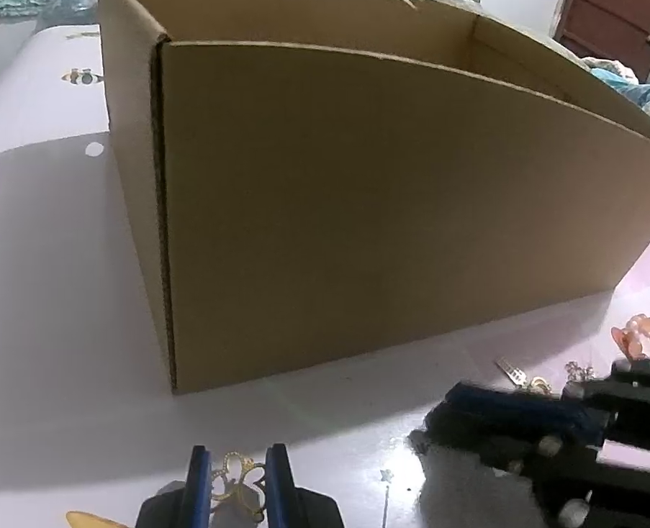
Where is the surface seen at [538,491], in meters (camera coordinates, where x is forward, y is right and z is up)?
(0.094, 0.058, -0.054)

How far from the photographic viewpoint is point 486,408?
0.418 feet

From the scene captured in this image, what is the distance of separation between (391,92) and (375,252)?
0.047m

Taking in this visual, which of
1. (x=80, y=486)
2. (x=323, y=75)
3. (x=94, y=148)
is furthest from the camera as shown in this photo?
(x=94, y=148)

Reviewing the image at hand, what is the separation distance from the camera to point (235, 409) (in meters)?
0.132

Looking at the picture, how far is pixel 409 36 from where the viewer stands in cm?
30.2

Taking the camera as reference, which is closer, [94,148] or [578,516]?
[578,516]

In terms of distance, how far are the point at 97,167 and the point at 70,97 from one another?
0.127 m

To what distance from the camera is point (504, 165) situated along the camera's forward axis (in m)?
0.113

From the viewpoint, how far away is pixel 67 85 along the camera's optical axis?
1.010 ft

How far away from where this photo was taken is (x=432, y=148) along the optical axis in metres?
0.099

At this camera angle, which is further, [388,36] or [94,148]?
[388,36]

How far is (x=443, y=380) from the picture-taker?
16.2 cm

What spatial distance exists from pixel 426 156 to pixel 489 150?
20 mm

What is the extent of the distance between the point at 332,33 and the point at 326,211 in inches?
9.06

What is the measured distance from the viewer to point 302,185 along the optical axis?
0.092 meters

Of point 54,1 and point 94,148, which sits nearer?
point 94,148

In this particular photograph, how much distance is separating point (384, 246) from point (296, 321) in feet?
0.110

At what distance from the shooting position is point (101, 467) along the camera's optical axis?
10.6 centimetres

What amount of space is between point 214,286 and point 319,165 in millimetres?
38

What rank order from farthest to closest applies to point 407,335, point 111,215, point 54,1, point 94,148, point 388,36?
point 54,1 → point 388,36 → point 94,148 → point 111,215 → point 407,335

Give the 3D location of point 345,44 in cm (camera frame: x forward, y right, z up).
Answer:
(28.7, 2.2, 15.6)

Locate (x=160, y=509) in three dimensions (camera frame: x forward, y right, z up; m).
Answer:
(0.075, -0.032, -0.049)
